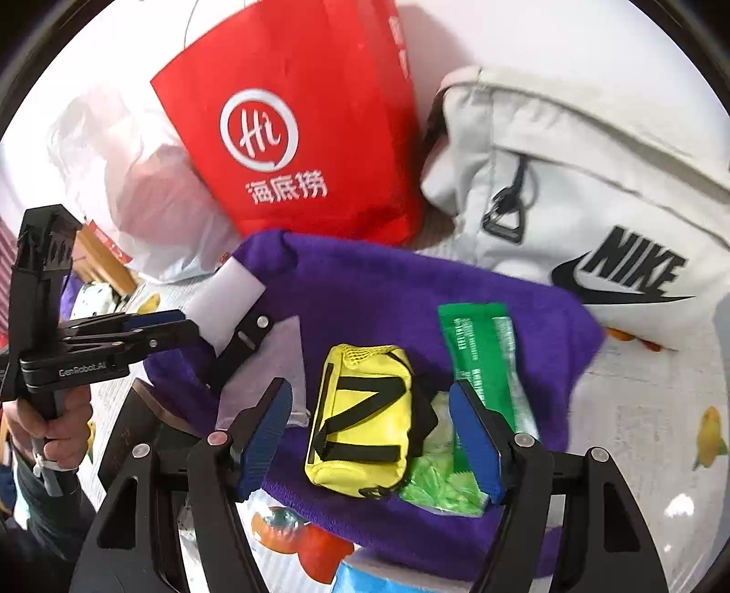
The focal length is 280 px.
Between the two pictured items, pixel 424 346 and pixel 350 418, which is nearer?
pixel 350 418

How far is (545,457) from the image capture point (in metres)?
0.060

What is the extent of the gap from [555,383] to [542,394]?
0.040 feet

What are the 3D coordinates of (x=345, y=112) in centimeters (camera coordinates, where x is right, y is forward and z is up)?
(-1.9, 17.2, 14.7)

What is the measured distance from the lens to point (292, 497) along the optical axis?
0.138 m

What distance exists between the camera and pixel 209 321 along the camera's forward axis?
0.236 meters

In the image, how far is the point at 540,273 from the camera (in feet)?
0.615

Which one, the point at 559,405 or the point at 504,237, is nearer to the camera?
the point at 559,405

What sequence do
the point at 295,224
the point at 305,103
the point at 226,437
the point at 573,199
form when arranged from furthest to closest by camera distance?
the point at 295,224 → the point at 305,103 → the point at 573,199 → the point at 226,437

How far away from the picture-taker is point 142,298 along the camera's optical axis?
367 mm

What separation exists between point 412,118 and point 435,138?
0.097 feet

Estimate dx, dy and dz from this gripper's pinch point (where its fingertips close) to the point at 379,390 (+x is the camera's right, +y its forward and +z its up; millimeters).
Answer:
(4, 51, -16)

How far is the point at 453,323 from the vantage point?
7.89 inches

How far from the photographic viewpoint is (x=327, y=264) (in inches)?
11.06

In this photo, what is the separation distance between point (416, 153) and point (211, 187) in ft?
0.774

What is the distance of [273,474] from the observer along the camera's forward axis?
154 millimetres

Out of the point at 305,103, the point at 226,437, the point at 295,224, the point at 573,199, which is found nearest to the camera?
the point at 226,437

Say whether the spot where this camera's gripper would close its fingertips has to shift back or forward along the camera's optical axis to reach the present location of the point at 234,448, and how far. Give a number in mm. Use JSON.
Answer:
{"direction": "back", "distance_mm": 62}

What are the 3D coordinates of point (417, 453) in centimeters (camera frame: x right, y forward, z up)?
(2.7, 14.8, -8.4)

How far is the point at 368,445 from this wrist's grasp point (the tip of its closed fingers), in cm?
5.4

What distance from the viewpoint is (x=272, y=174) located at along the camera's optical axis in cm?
23.5

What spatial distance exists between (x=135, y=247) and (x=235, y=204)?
0.500ft

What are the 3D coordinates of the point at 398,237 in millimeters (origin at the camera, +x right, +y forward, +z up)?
(27, 267, 71)

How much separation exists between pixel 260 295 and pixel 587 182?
294mm

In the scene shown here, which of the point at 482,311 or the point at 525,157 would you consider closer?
the point at 525,157

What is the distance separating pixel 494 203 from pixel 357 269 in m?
0.140

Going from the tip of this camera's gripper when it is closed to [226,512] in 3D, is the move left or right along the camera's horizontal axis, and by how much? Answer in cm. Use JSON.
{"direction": "left", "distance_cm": 3.3}
